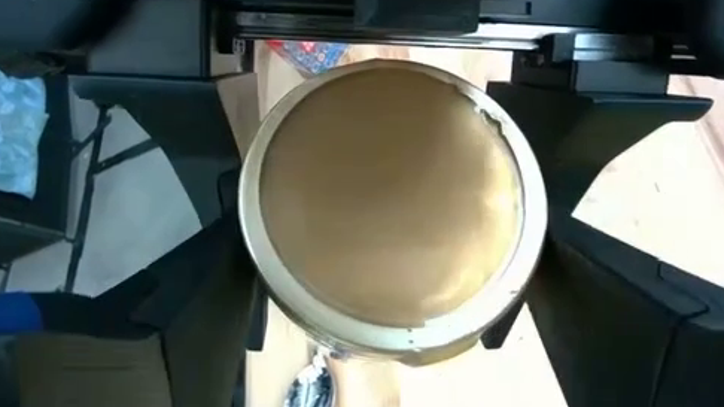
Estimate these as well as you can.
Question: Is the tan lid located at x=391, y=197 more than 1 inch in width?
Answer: yes

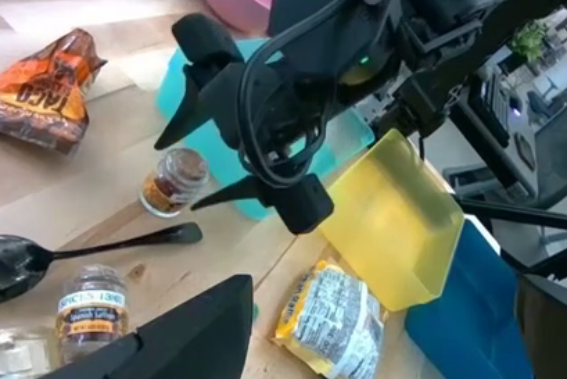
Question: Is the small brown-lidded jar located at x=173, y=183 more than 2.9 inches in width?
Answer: no

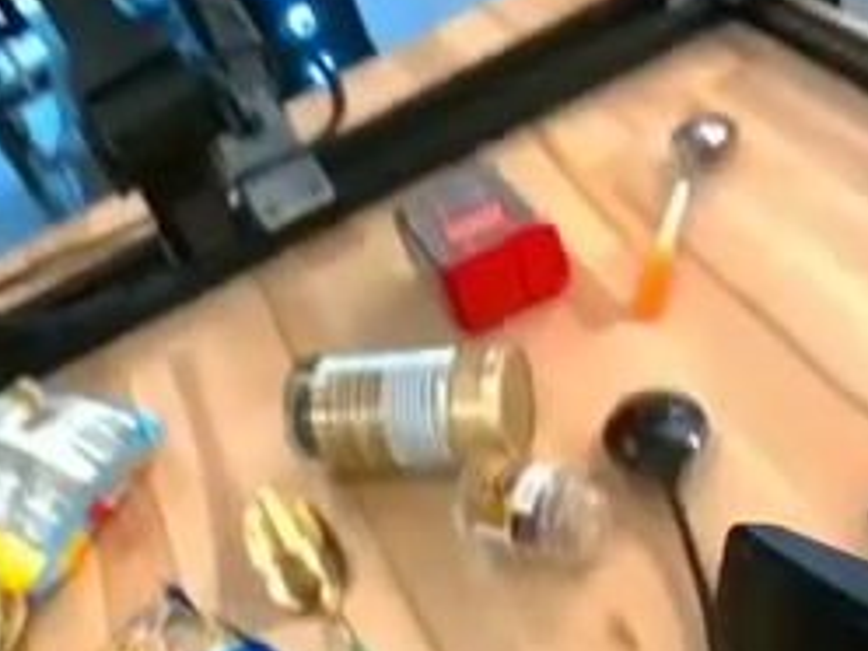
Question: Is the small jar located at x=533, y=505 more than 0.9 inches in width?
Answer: yes

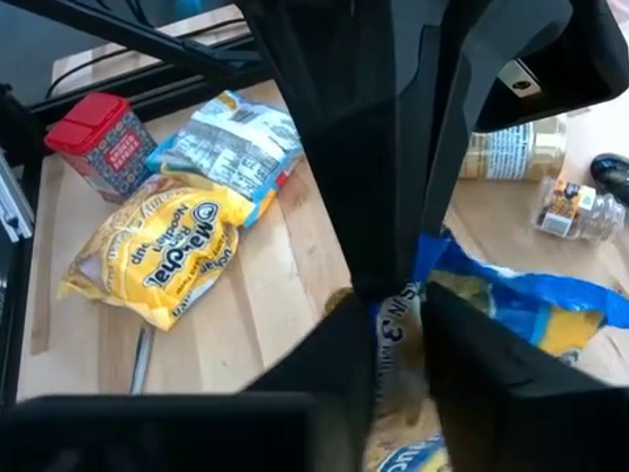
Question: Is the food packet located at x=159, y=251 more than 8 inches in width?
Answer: no

